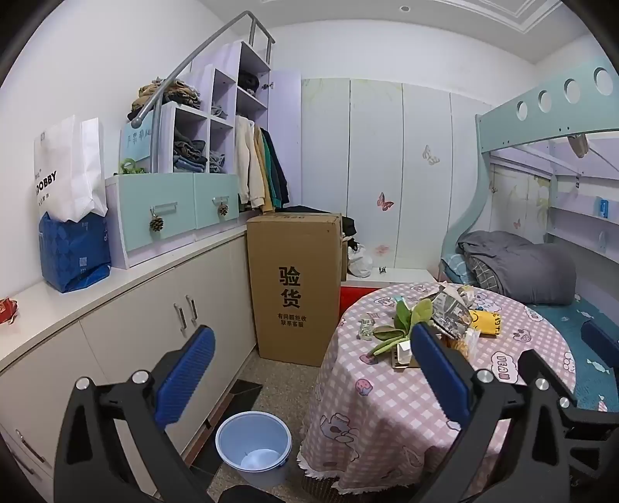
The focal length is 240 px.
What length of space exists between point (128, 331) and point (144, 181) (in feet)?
1.516

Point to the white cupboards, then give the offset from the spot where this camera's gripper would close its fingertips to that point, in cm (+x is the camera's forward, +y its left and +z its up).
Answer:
[128,348], offset (33.3, 49.1, -20.7)

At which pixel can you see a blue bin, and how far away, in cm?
(253, 445), 69.3 cm

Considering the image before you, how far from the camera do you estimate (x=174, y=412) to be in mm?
61

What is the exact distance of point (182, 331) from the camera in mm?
707

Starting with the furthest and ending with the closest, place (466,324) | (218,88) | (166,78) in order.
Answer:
(218,88)
(166,78)
(466,324)

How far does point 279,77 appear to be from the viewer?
1410mm

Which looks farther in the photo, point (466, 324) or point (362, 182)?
point (362, 182)

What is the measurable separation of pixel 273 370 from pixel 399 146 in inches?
66.72

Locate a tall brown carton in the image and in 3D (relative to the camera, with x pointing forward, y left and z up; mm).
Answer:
(294, 286), at (1159, 82, -138)

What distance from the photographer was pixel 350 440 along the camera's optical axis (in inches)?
12.22

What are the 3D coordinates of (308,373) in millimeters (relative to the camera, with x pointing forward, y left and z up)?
(1218, 18, -639)

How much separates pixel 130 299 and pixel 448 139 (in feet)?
6.648

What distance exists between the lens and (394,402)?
264 millimetres

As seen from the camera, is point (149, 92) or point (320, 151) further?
point (320, 151)

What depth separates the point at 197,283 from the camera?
2.621ft

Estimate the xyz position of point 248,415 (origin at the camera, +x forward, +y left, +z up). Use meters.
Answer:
(0.670, 0.214, -0.539)

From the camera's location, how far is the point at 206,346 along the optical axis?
0.094m

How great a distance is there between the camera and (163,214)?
2.343 feet

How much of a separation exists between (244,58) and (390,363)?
5.853ft
